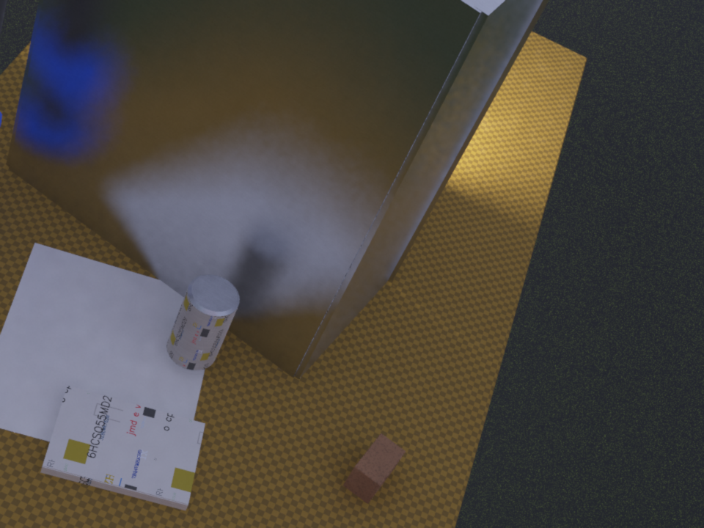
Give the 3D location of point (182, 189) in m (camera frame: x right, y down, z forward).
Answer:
(-0.213, -0.093, 1.601)

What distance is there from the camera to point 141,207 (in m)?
1.659

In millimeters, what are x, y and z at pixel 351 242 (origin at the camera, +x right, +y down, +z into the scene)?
(0, -25, 1502)

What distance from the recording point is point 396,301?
6.037ft

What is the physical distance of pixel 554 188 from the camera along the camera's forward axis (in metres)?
3.378

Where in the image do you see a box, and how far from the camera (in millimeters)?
[374, 468], 1576 millimeters

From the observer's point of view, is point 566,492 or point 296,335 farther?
point 566,492

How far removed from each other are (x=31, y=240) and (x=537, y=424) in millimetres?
1452

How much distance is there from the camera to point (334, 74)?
1382 millimetres

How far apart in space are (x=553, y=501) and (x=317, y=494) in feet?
4.007

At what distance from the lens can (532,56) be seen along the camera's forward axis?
236.6cm

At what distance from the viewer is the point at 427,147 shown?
142.2 centimetres

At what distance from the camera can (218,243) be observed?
5.314 feet

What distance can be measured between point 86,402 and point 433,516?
1.497 ft

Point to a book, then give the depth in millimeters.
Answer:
(124, 448), 1513 millimeters

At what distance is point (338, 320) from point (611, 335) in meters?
1.560

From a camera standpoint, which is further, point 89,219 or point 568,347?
point 568,347

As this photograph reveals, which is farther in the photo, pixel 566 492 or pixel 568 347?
pixel 568 347

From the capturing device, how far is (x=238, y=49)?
1433 mm
